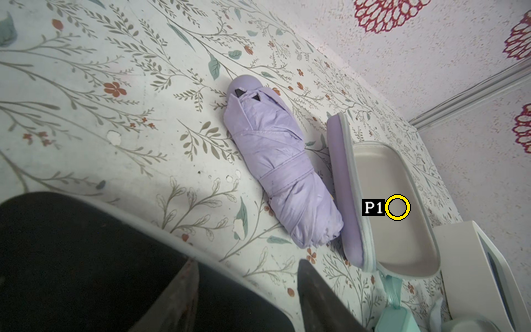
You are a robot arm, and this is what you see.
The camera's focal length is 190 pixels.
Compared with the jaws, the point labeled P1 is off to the right.
